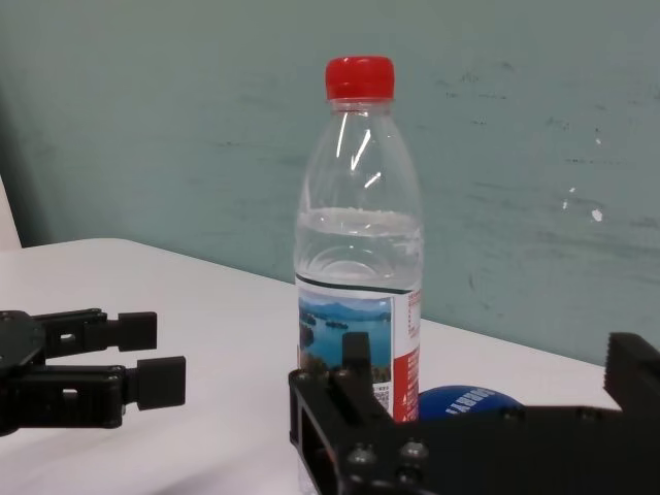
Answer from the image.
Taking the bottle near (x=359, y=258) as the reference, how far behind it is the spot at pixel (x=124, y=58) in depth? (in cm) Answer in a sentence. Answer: Along the optical axis, the spot at pixel (x=124, y=58) is offset behind the bottle near (x=359, y=258) by 62.1 cm.
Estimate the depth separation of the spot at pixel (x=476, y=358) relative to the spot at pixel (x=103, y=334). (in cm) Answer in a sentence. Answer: From the camera, the spot at pixel (x=476, y=358) is more distant than the spot at pixel (x=103, y=334) by 23.1 cm.
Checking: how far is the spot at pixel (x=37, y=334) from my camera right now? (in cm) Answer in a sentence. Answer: Relative to the camera, the spot at pixel (x=37, y=334) sits at a depth of 26.2 cm.
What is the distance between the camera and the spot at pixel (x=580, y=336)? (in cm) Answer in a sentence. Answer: From the lens, the spot at pixel (x=580, y=336) is about 53.5 cm away.
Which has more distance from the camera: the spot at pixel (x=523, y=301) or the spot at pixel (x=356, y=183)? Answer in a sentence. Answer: In terms of distance to the camera, between the spot at pixel (x=356, y=183) and the spot at pixel (x=523, y=301) the larger belongs to the spot at pixel (x=523, y=301).
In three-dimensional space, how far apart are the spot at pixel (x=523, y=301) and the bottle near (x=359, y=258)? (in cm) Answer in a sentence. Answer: The direct distance between the spot at pixel (x=523, y=301) and the bottle near (x=359, y=258) works out to 32.6 cm.
